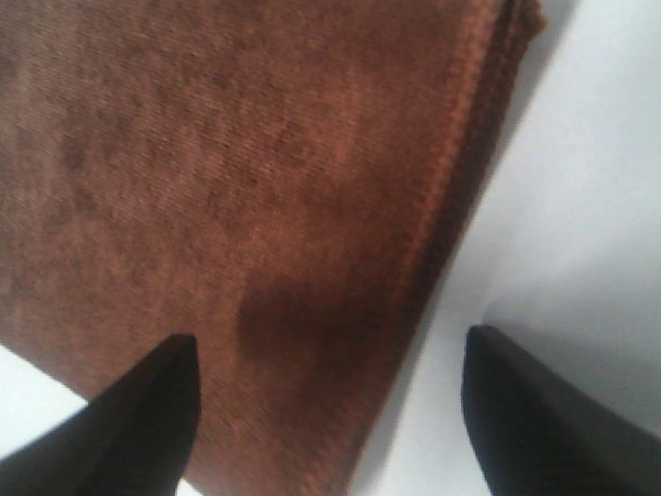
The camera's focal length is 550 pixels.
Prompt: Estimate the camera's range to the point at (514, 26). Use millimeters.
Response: 94 millimeters, roughly.

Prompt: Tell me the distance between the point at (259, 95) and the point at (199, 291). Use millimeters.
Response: Around 50 millimeters, point to point.

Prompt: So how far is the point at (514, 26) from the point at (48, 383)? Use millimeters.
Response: approx 178 millimeters

